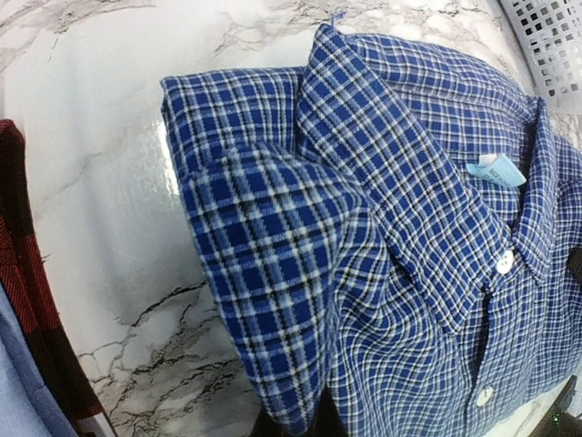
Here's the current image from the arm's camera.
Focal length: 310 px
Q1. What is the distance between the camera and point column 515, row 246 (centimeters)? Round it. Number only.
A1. 12

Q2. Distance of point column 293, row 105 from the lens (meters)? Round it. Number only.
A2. 0.09

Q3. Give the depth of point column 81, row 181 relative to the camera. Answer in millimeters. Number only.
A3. 100

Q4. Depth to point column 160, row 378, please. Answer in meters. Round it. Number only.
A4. 0.11

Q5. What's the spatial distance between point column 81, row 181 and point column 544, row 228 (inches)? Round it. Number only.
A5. 9

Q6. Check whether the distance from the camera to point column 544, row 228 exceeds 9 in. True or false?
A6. false

